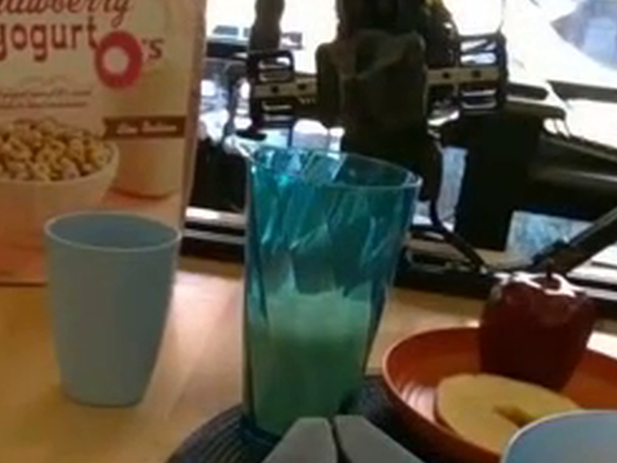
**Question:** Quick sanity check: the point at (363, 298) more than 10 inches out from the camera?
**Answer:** Yes.

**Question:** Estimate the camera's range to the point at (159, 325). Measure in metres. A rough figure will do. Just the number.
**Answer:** 0.48

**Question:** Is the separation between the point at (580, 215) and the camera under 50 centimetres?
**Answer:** No.

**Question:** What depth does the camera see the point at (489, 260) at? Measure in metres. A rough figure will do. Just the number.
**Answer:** 0.87

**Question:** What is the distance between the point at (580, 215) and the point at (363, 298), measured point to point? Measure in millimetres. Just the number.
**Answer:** 734

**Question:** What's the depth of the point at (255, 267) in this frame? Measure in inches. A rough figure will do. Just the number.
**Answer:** 17

